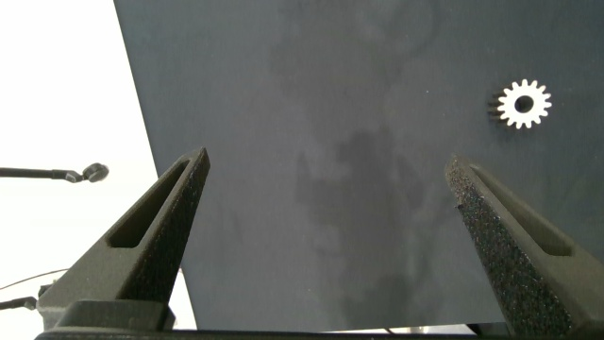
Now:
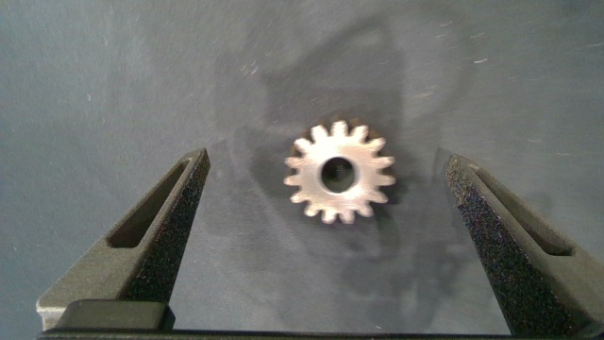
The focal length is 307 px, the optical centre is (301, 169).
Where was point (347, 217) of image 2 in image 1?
[518, 125]
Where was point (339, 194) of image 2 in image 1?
[519, 112]
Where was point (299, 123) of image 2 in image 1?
[502, 82]
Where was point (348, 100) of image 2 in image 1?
[531, 79]
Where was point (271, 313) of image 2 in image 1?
[436, 176]
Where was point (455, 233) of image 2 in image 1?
[556, 166]
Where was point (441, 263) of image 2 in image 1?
[541, 180]
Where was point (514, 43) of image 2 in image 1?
out of view
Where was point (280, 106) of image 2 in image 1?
[497, 71]
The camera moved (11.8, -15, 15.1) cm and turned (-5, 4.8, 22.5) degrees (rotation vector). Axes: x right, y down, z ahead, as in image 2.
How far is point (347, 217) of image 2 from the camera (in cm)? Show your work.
Same point in image 1: (518, 125)
Lens distortion: small
Corrected for the turn = (518, 125) rotated by (5, -4.8, -22.5) degrees = (450, 27)
Shift in y = 27 - 217 = -190 px
Pixels from centre = 27 - 169 = -142 px
Depth = (focal length * move down - pixels from centre * move ahead) / shift = (307 * (-15) - (-142) * 15.1) / (-190) = (-4605 - (-2144.2)) / (-190) = -2460.8 / (-190) = 13.0 cm
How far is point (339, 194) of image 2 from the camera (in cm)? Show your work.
Same point in image 1: (519, 112)
Lens distortion: small
Corrected for the turn = (519, 112) rotated by (5, -4.8, -22.5) degrees = (447, 15)
Shift in y = 15 - 194 = -179 px
Pixels from centre = 15 - 169 = -154 px
Depth = (focal length * move down - pixels from centre * move ahead) / shift = (307 * (-15) - (-154) * 15.1) / (-179) = (-4605 - (-2325.4)) / (-179) = -2279.6 / (-179) = 12.7 cm
